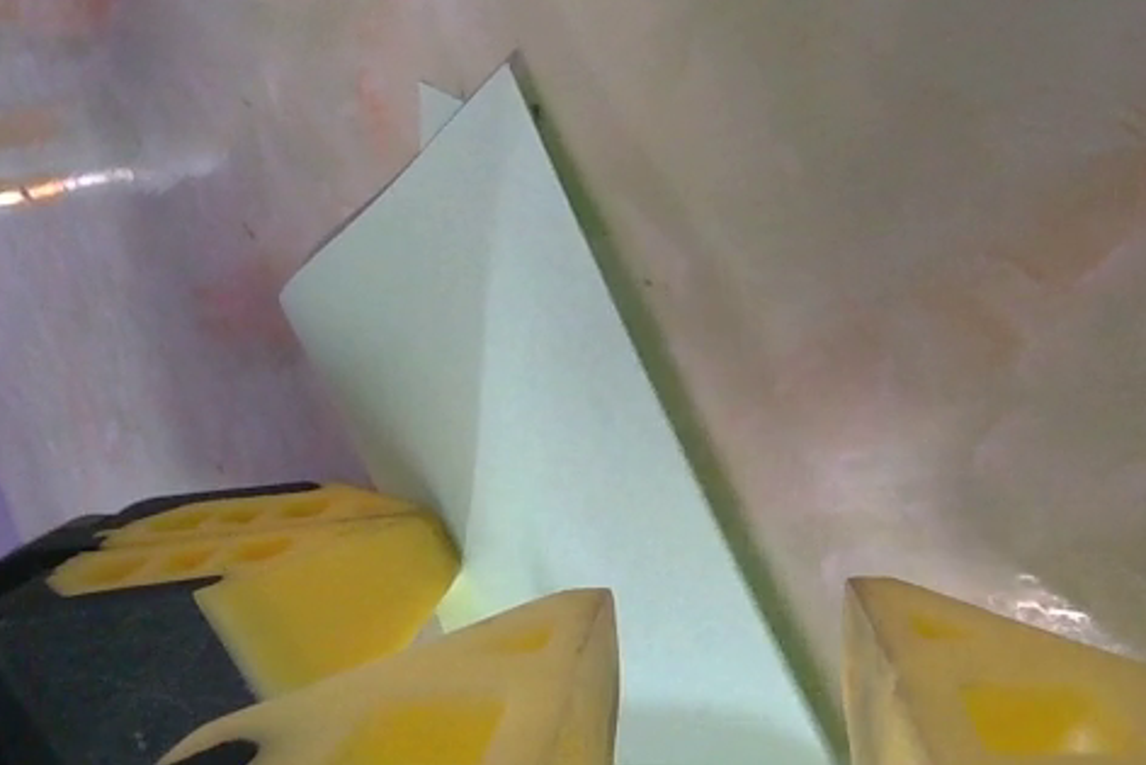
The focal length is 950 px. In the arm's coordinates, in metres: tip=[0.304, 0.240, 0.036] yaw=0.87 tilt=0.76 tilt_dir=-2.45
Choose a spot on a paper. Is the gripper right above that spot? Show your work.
Paper: pixel (562, 428)
Going straight down, the gripper lands at: (864, 524)
Offset right in the image ≈ -0.053 m
Offset up in the image ≈ -0.004 m
Image right, in the arm's axes = (cos(yaw), sin(yaw)) = (cos(0.87), sin(0.87)) = (0.645, 0.764)
Image up, in the arm's axes = (-sin(yaw), cos(yaw)) = (-0.764, 0.645)
Move = offset right · image right + offset up · image up = -0.053 · (0.645, 0.764) + (-0.004) · (-0.764, 0.645) = (-0.031, -0.043) m
Target = tip + move = (0.304, 0.240) + (-0.031, -0.043) = (0.273, 0.197) m
Length of the move = √((-0.031)² + (-0.043)²) = 0.053 m
Lined up (within 0.02 m)? 0.053 ≥ 0.02, so no
